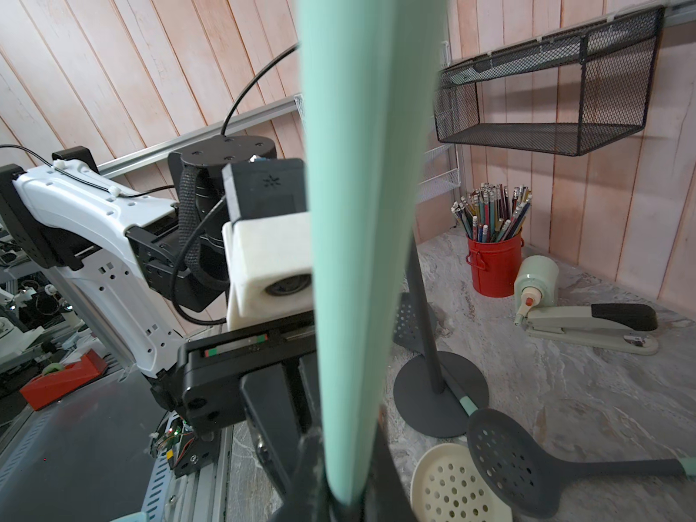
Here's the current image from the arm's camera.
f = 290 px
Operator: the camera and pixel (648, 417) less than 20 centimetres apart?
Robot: nope
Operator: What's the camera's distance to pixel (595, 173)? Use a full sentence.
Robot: The camera is separated from pixel (595, 173) by 52.2 centimetres.
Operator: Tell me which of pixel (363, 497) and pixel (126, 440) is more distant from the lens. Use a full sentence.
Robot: In this photo, of pixel (363, 497) and pixel (126, 440), the more distant one is pixel (126, 440).
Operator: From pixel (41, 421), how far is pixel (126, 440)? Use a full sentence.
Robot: In the real scene, pixel (41, 421) and pixel (126, 440) are separated by 34.6 centimetres, point to point.
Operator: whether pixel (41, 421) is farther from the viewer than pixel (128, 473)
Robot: yep
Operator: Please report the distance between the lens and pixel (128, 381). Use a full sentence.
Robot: The distance from the camera to pixel (128, 381) is 73.8 centimetres.
